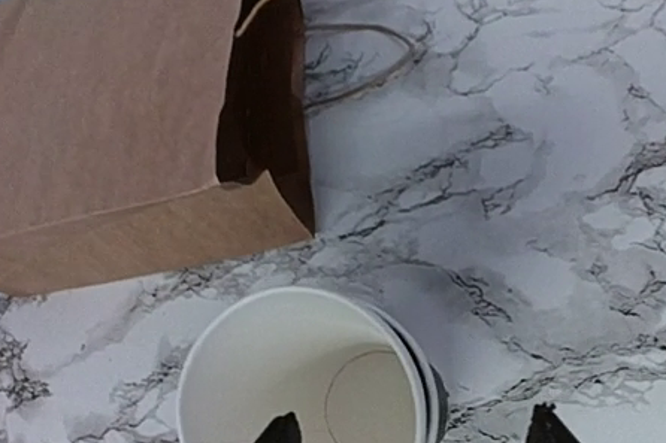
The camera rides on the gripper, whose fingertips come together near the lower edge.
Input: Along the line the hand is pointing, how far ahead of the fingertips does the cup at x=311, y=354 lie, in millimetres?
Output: 103
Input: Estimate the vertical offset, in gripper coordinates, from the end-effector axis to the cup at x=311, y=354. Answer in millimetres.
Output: down by 80
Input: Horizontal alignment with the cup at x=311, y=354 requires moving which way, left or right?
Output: left
